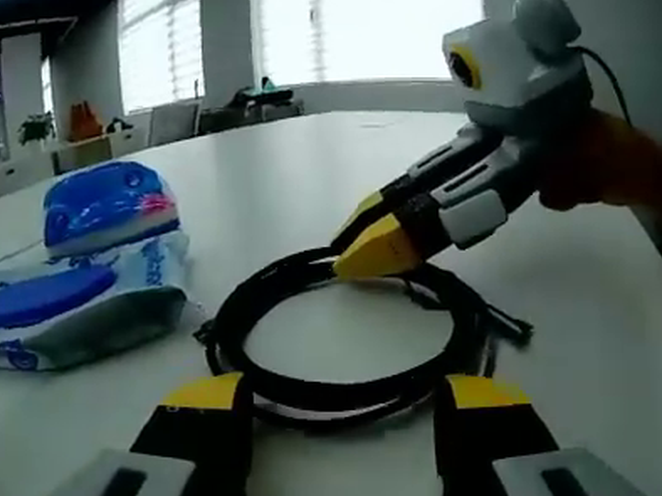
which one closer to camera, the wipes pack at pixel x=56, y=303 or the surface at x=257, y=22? The wipes pack at pixel x=56, y=303.
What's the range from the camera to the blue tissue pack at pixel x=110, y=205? 0.3 m.
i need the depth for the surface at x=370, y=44 2.3 m.
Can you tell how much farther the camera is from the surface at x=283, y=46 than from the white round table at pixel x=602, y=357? 2.5 m.
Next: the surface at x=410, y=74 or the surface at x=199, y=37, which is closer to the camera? The surface at x=410, y=74.
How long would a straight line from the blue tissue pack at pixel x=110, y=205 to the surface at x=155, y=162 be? 0.4 m.
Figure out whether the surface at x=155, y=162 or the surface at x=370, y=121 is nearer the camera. The surface at x=155, y=162.
